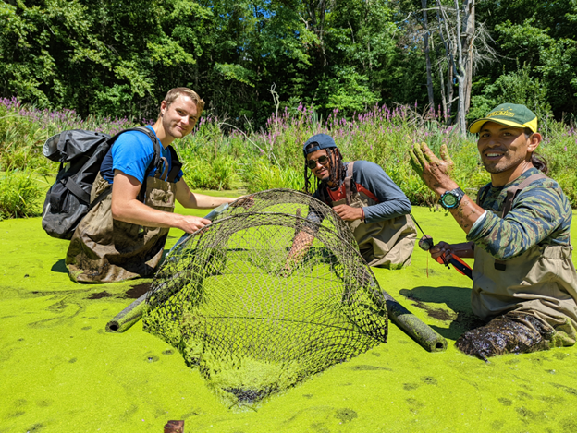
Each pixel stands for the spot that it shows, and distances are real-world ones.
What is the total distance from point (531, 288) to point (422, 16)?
1073 inches

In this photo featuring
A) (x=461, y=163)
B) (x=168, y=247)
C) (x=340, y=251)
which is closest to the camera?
(x=340, y=251)

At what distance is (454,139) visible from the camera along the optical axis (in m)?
7.73

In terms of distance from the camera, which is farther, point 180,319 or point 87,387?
point 180,319

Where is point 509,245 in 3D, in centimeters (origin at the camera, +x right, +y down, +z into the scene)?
(98, 13, 167)

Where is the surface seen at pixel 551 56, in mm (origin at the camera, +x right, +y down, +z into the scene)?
(13763, -8369, 19719)

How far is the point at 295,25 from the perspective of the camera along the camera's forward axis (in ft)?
63.7

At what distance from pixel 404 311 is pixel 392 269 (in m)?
1.10

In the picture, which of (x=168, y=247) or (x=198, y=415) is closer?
(x=198, y=415)

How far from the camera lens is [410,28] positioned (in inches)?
993

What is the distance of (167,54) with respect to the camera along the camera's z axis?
1889 centimetres

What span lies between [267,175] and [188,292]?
3.73 m

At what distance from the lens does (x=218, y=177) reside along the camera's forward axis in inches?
293

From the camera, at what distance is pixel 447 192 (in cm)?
169

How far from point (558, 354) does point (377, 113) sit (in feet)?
21.1

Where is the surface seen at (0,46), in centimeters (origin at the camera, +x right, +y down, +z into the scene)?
(-1182, -698, 1546)

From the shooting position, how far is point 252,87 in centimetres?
2192

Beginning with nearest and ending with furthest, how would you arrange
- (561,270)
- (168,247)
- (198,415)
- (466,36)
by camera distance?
1. (198,415)
2. (561,270)
3. (168,247)
4. (466,36)

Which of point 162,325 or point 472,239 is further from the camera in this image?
point 162,325

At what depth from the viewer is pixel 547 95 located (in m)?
19.9

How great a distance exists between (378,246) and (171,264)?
6.03 ft

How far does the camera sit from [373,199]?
10.9 feet

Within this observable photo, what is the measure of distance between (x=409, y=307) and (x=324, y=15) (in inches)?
904
